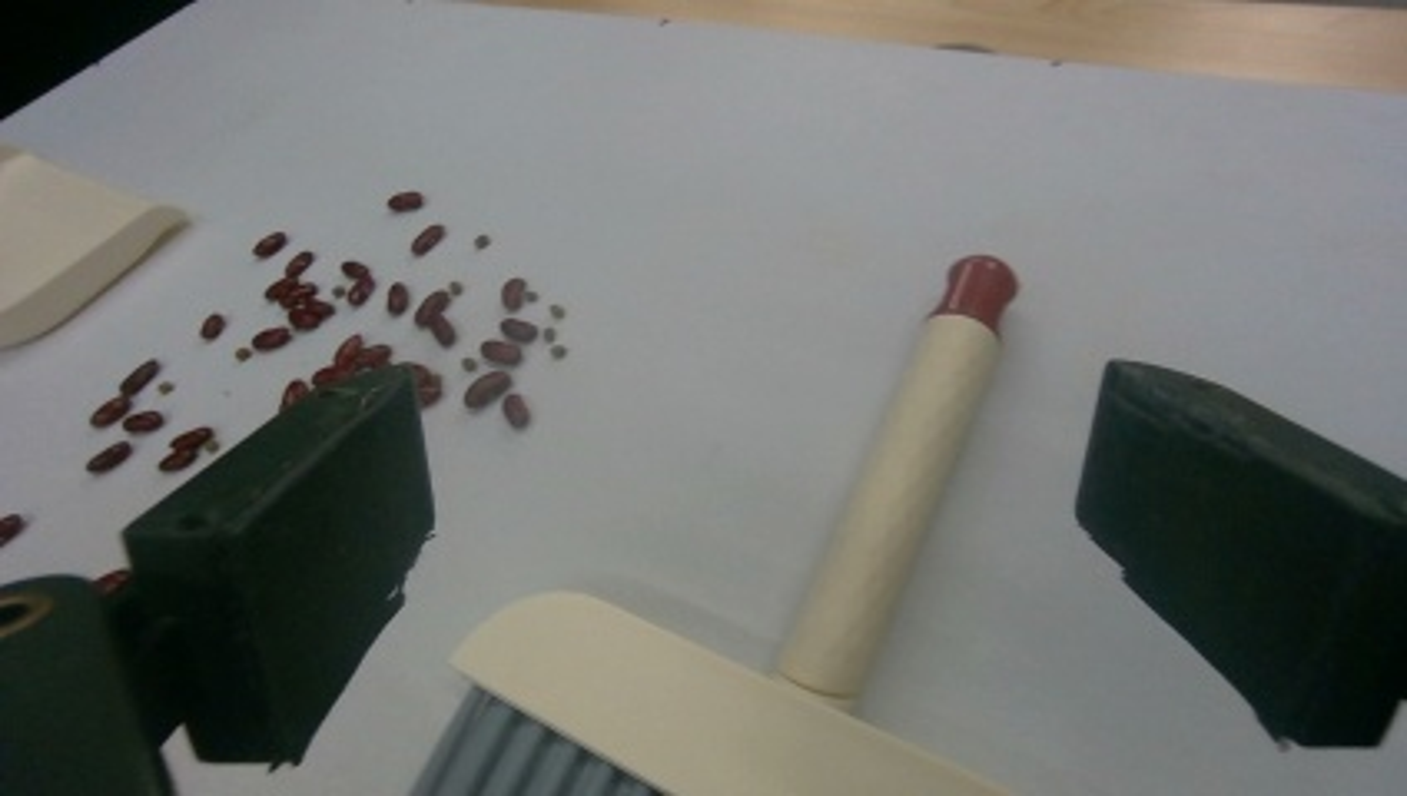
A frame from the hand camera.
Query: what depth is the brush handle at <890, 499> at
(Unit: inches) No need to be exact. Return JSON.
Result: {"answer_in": 8}
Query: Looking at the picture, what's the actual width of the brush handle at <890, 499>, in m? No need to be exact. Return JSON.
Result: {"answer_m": 0.02}
